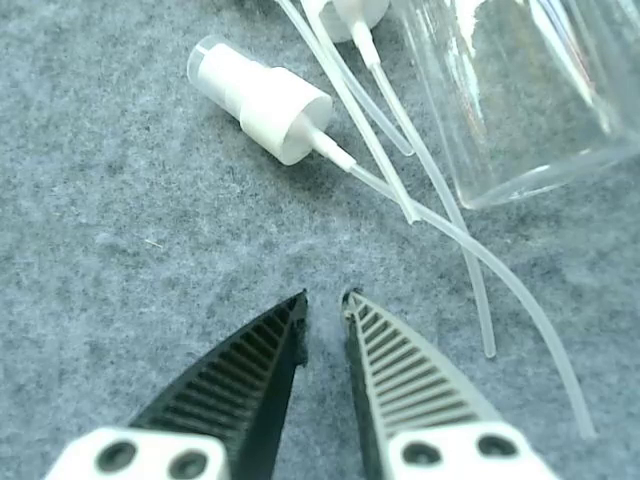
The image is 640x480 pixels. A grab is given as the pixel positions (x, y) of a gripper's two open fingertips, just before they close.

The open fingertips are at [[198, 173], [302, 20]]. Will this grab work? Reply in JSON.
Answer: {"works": false, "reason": "blocked"}

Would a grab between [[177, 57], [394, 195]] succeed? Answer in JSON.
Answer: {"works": true}

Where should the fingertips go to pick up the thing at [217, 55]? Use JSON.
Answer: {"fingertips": [[213, 31], [361, 212]]}

